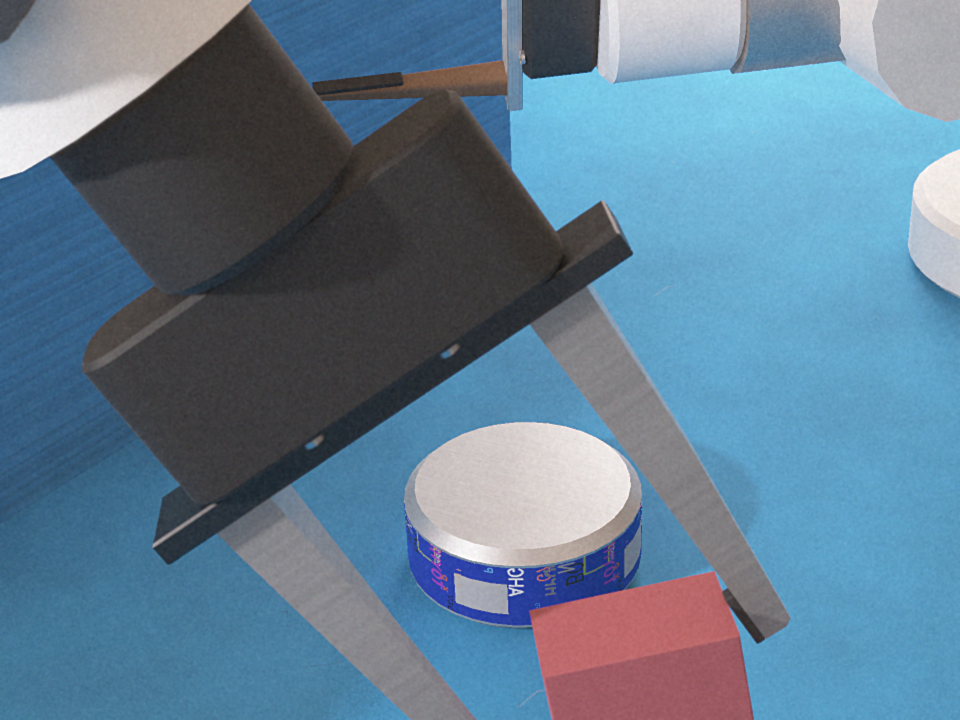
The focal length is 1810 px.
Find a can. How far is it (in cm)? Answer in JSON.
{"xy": [522, 521], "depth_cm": 62.5}
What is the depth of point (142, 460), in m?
0.728
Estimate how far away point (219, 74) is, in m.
0.334
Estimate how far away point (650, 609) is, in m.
0.409
